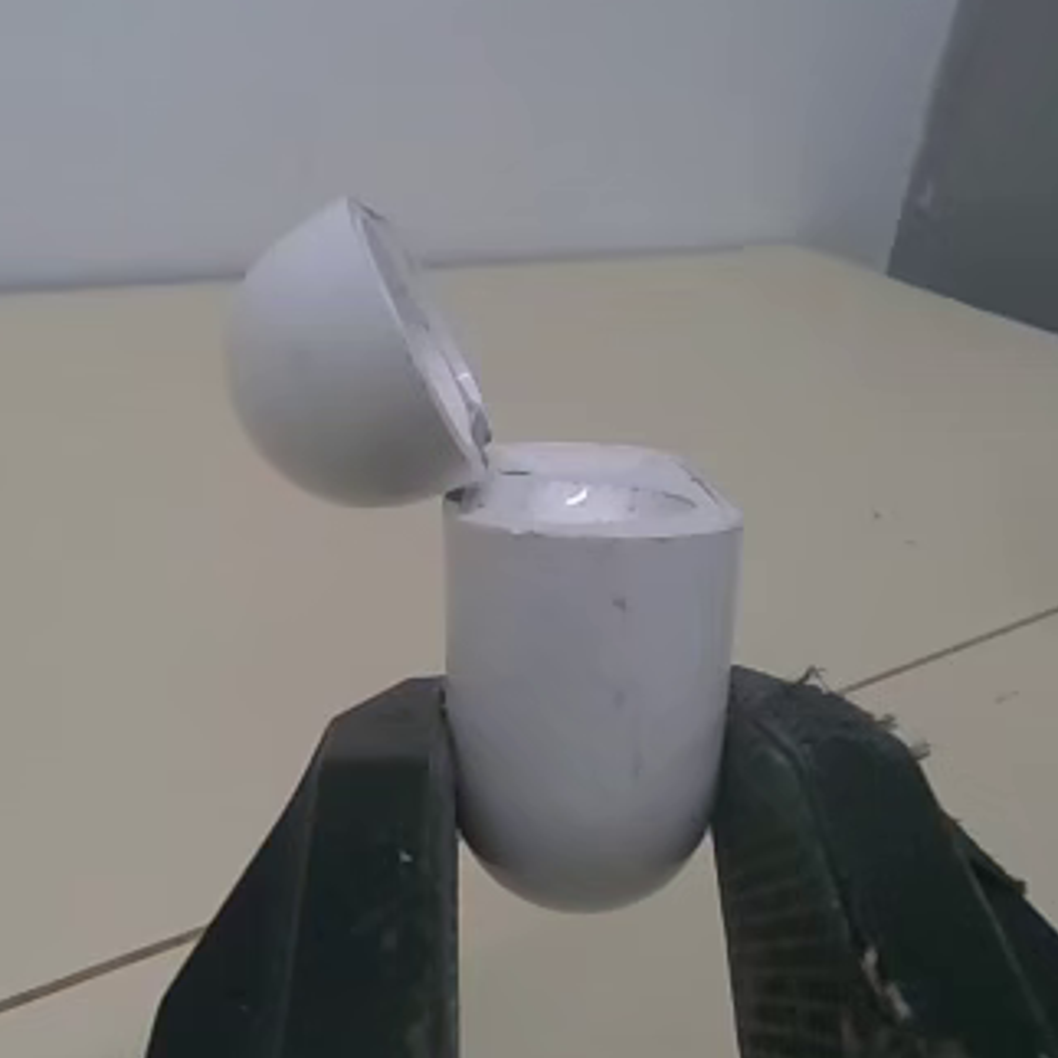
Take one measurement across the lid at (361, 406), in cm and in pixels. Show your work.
True size ~ 1.9 cm
Endpoints: (275, 246), (411, 500)
Size in the image = sqrt((411 - 275)**2 + (500 - 246)**2) = 288 px
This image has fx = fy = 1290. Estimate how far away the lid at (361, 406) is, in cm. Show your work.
Distance from the camera = focal length * true size / size in the image = 1290 * 1.9 / 288 = 8.5 cm
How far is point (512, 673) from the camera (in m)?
0.082
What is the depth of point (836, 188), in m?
0.854
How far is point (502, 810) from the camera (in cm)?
8.4
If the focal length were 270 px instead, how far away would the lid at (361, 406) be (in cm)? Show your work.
Distance from the camera = focal length * true size / size in the image = 270 * 1.9 / 288 = 1.8 cm
